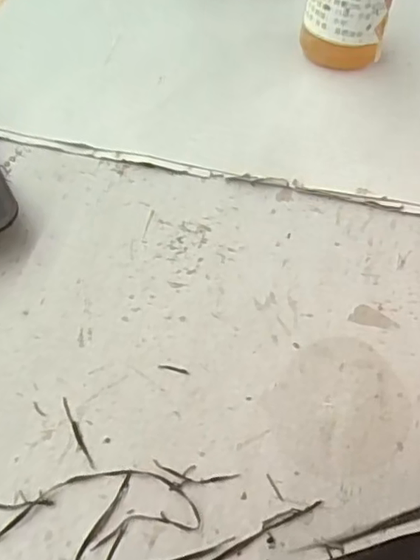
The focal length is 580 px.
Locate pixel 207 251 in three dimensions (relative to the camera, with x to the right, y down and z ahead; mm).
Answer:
(-2, -17, 339)

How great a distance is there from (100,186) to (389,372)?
207 mm

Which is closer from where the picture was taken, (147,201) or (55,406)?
(55,406)

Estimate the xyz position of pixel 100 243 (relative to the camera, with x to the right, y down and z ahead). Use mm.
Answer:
(-63, -21, 340)

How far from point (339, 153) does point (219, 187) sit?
8.9cm

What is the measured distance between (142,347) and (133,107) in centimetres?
19.2

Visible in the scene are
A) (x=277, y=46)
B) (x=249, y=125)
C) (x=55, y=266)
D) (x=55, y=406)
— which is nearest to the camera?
(x=55, y=406)

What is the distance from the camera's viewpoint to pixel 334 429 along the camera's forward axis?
27.8cm

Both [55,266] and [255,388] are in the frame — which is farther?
[55,266]

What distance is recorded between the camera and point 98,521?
0.837 ft

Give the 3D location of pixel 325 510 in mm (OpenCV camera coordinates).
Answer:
(51, 101, 258)

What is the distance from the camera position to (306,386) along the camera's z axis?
0.956 ft

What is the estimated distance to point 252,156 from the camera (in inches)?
15.13

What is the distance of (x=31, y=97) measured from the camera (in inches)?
16.13

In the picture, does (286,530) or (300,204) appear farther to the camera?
(300,204)

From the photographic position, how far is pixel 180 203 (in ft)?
1.18

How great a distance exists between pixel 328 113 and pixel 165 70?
0.13 metres

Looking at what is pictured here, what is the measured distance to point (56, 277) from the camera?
32.6 cm

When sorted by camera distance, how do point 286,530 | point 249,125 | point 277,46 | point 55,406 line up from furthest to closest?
point 277,46 → point 249,125 → point 55,406 → point 286,530

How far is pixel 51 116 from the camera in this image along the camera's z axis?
15.68 inches

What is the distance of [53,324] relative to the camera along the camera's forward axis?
309mm

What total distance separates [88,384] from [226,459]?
0.251ft

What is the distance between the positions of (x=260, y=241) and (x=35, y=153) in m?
0.16
